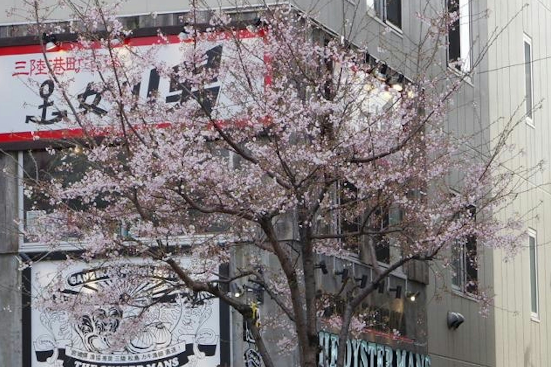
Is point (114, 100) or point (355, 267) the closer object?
point (114, 100)

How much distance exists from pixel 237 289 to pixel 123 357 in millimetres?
1911

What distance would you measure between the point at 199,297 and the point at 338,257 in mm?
4209

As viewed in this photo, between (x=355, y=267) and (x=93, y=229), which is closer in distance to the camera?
(x=93, y=229)

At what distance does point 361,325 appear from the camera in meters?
20.5

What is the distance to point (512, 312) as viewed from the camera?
3168 cm

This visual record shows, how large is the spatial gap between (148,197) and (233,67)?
2.70 meters

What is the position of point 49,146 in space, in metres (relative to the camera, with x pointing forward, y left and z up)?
(21.45, 3.06, 0.50)

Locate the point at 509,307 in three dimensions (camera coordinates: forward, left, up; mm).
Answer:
(31527, -4634, -2461)

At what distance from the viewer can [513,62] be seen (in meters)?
32.5

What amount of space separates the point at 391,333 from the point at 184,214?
7.64 metres

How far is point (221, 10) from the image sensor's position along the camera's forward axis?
66.9 feet

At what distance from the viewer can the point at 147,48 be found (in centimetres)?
2132

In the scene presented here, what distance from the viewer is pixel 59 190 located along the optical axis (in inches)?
758

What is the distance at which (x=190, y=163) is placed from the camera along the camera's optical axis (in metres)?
17.5

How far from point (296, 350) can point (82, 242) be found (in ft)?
11.5

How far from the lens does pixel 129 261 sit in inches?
779

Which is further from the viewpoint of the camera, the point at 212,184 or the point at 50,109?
the point at 50,109

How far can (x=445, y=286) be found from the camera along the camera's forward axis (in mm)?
27772

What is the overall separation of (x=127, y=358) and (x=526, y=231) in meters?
12.7

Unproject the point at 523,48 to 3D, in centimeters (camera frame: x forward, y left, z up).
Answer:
(3356, -521, 284)
